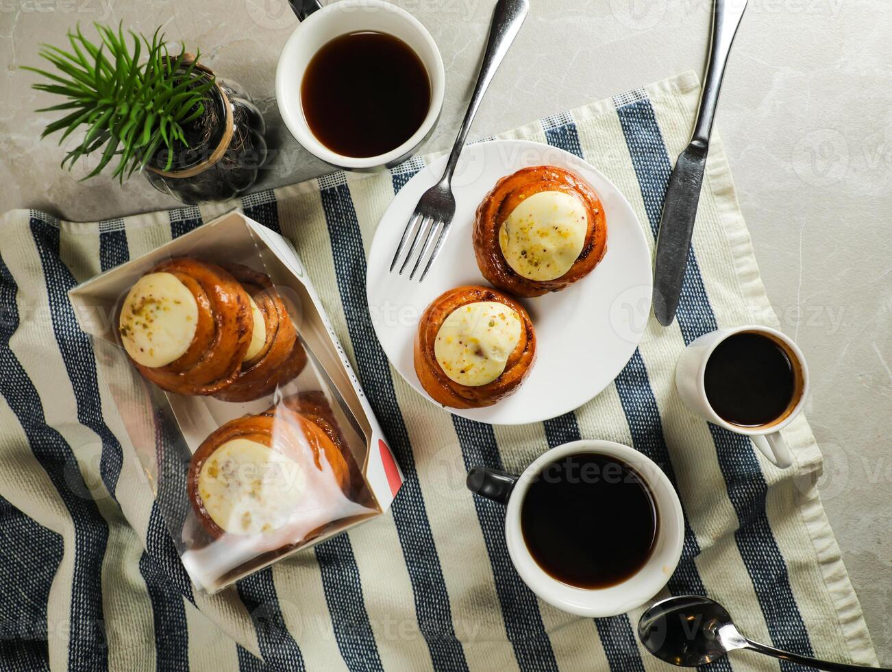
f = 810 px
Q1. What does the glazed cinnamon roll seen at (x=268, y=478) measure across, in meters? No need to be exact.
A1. 0.08 metres

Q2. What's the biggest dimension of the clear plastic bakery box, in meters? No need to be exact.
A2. 0.18 metres

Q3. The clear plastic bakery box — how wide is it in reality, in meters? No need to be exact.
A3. 0.13 metres

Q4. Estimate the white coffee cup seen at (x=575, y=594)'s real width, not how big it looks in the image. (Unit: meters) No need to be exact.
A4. 0.10 metres

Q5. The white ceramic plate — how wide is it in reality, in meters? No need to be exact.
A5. 0.16 metres

